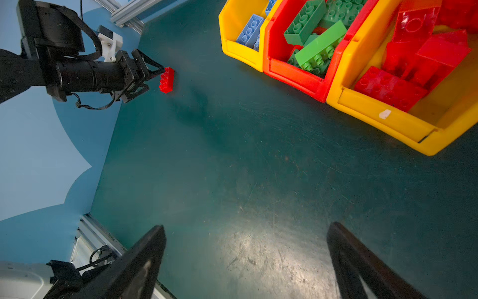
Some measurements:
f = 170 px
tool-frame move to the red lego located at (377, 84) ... 17.8 cm right; 5.1 cm up; 15.5 cm forward
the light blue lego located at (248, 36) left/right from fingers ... 2.4 cm right
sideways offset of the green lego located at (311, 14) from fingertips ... 11.4 cm right
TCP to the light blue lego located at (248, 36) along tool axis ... 33.3 cm
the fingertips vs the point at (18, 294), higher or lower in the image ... higher
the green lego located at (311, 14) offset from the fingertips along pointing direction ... 24.4 cm
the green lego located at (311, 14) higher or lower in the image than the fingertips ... higher
